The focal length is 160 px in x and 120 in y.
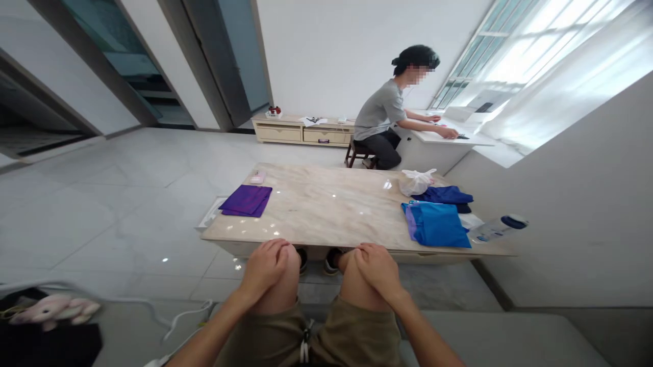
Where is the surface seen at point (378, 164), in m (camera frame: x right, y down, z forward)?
(0.566, -0.263, 1.637)

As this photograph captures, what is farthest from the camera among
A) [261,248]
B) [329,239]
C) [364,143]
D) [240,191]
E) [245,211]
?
[364,143]

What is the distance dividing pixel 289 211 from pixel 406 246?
557 millimetres

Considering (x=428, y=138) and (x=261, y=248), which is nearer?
(x=261, y=248)

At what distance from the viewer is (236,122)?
289.5 centimetres

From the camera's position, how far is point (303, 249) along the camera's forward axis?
2.863ft

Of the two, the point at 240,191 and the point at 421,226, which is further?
the point at 240,191

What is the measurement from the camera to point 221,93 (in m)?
2.345

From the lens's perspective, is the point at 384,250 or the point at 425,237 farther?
the point at 425,237

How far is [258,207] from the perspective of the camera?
2.554 feet

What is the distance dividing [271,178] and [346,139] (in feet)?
5.190

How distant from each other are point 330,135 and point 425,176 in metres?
1.683

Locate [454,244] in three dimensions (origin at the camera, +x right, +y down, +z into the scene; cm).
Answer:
(53.5, 32.7, 65.0)

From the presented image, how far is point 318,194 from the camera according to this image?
894 millimetres

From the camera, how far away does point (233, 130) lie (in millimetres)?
2951

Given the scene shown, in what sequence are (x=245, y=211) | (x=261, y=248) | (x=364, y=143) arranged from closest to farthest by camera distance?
(x=261, y=248) → (x=245, y=211) → (x=364, y=143)

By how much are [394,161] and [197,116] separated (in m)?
3.051

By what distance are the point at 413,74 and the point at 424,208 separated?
4.192 ft

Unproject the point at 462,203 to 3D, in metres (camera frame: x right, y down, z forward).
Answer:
(0.737, 0.134, 0.843)

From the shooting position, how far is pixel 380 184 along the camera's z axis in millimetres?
1029

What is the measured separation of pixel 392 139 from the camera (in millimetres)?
1526

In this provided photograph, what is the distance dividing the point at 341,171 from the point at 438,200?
1.977ft

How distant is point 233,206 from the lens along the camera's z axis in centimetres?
75.5
